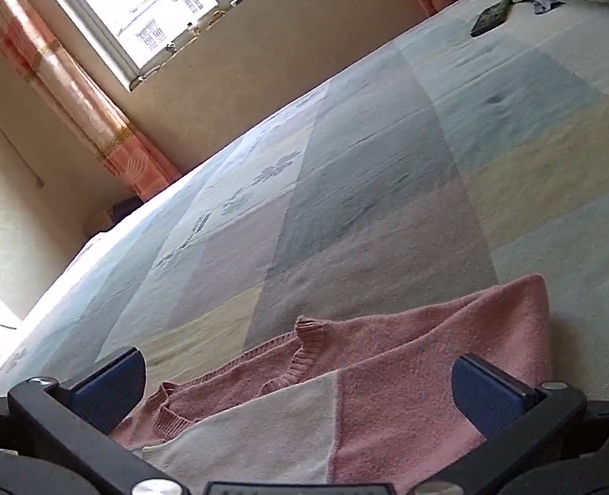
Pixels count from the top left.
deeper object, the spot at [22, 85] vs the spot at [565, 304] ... spot at [22, 85]
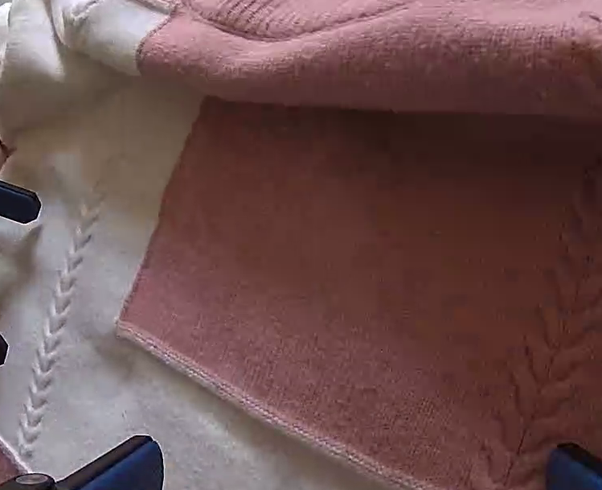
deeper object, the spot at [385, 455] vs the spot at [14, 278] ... spot at [14, 278]
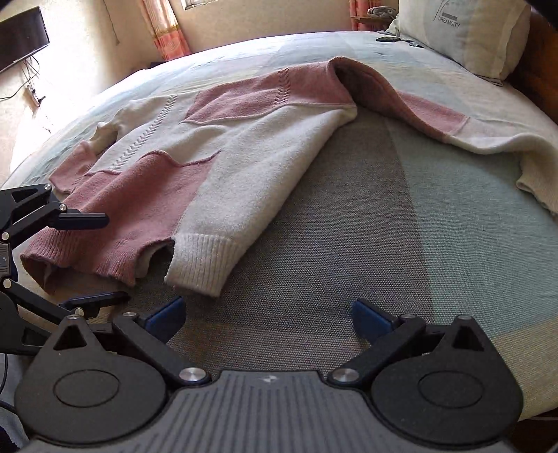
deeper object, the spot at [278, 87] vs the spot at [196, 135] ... spot at [278, 87]
